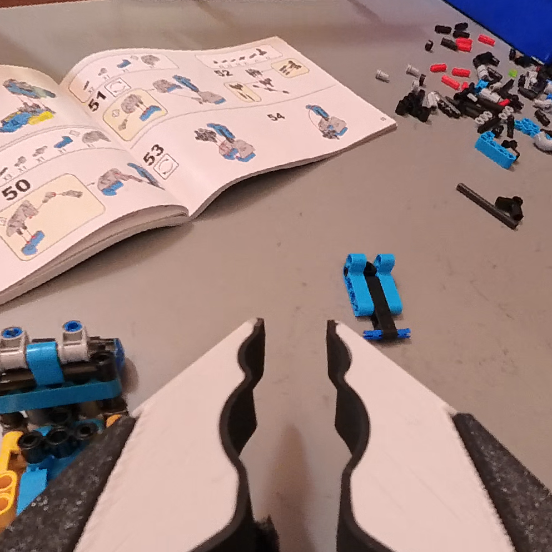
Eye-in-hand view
Of the spot at pixel (162, 192) and the spot at pixel (80, 101), which one is farther from the camera?
=> The spot at pixel (80, 101).
the depth at the spot at pixel (374, 52)?
=> Roughly 41.8 centimeters.
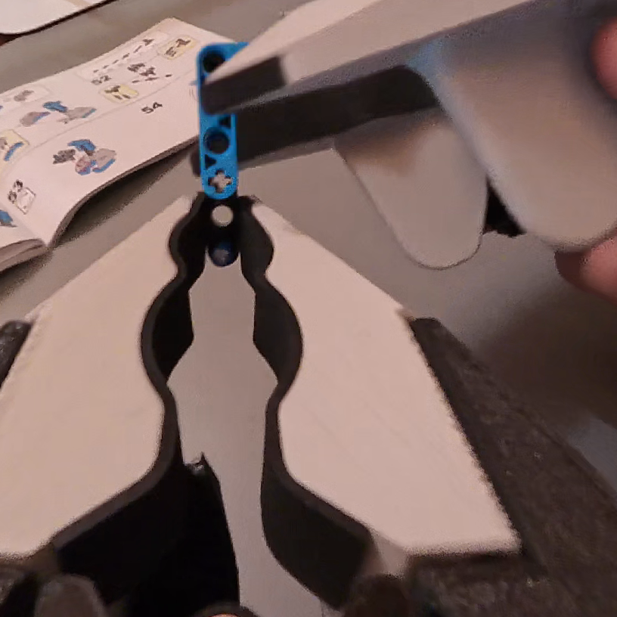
Of the spot at pixel (0, 224) and the spot at pixel (81, 565), which one is farther from the camera?
=> The spot at pixel (0, 224).
the depth at the spot at pixel (230, 498)?
=> Roughly 20.6 centimeters.
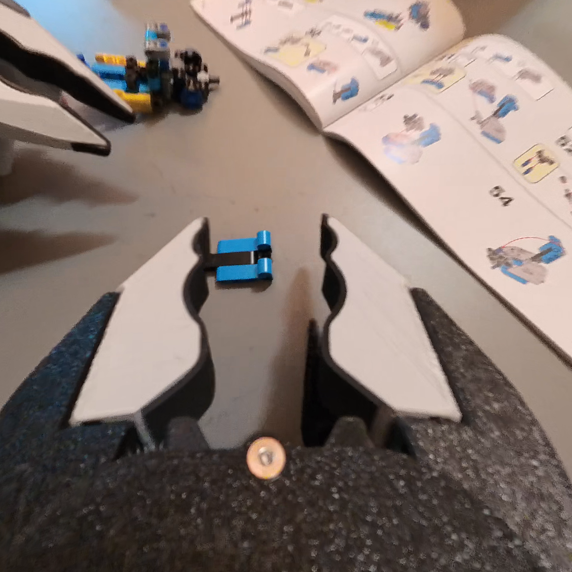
the depth at the spot at pixel (431, 7)?
=> Roughly 20.6 centimeters.
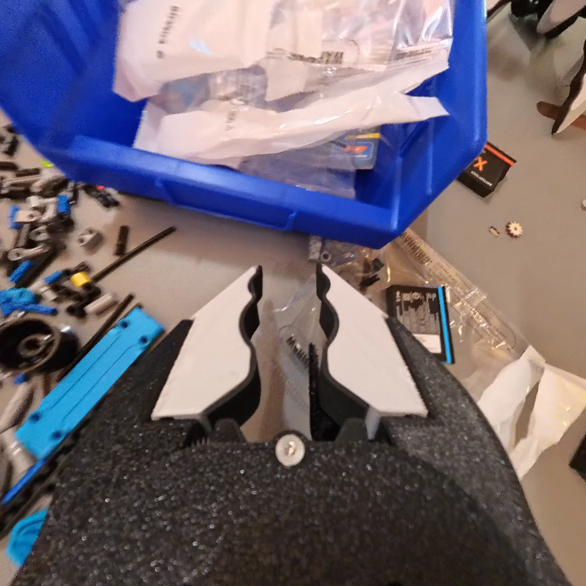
the depth at the spot at pixel (406, 548)?
=> Roughly 3.9 centimeters.
